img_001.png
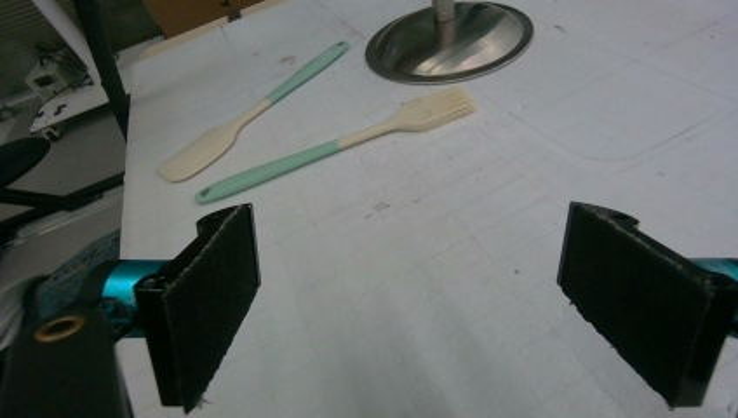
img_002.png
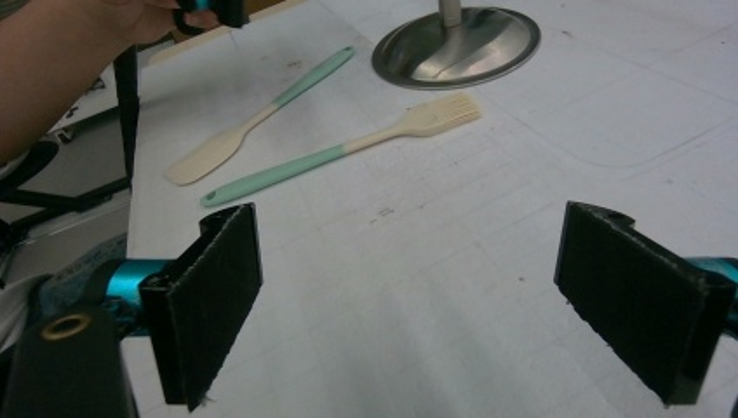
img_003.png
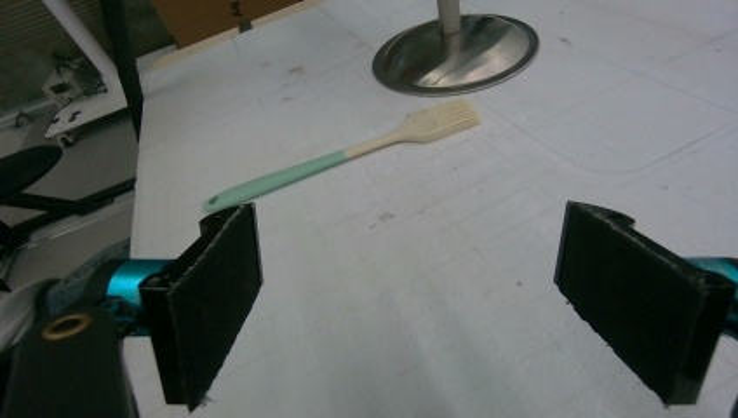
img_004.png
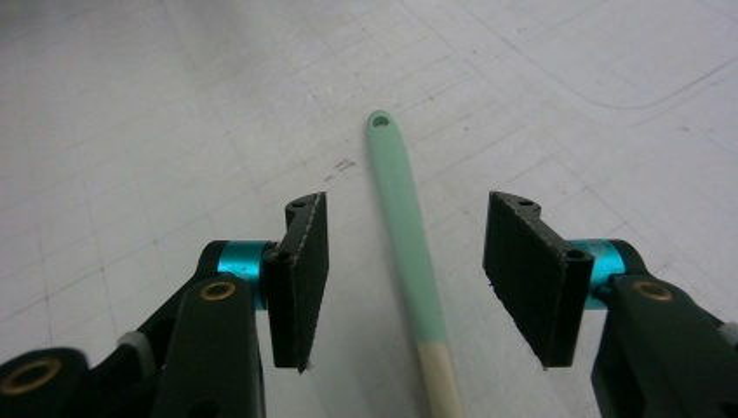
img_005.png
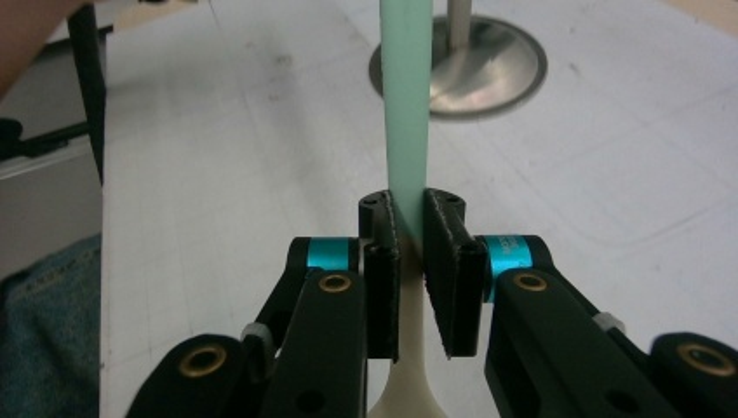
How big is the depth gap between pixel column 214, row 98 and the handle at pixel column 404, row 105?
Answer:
0.243 m, approximately.
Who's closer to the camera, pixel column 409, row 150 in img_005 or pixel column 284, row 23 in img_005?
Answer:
Closer: pixel column 409, row 150 in img_005
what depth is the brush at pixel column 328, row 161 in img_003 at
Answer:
Estimated at 0.271 m.
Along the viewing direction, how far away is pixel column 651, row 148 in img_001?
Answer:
Its depth is about 0.209 m.
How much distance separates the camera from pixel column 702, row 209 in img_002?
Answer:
Looks like 0.179 m.
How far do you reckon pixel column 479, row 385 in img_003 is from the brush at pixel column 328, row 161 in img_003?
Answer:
Close to 0.175 m.
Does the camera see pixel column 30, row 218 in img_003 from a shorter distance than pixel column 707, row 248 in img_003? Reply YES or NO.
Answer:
NO
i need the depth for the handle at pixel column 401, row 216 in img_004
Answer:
It's roughly 0.155 m from the lens.
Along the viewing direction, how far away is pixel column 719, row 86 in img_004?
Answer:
0.173 m or so.
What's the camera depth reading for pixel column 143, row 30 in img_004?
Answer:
I'd say 0.236 m.
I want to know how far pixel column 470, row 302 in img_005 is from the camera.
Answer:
0.071 m from the camera.
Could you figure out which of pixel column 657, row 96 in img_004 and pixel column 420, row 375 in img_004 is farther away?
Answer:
Pixel column 657, row 96 in img_004.
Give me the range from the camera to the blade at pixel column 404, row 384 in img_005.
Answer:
Estimated at 0.092 m.
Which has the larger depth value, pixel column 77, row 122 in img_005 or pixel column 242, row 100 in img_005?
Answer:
Looks like pixel column 77, row 122 in img_005.
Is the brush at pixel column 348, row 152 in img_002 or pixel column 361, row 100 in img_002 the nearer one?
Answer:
The brush at pixel column 348, row 152 in img_002 is the nearer one.
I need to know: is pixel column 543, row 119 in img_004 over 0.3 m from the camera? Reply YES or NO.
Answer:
NO
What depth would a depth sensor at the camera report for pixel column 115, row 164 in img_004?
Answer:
About 0.185 m from the camera.
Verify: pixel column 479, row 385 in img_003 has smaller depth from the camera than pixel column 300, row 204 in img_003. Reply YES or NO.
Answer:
YES
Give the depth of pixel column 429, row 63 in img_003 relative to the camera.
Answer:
I'd estimate 0.330 m.
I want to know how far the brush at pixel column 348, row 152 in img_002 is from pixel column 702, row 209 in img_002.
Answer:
That's roughly 0.197 m.
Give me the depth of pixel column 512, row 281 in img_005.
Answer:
Estimated at 0.067 m.
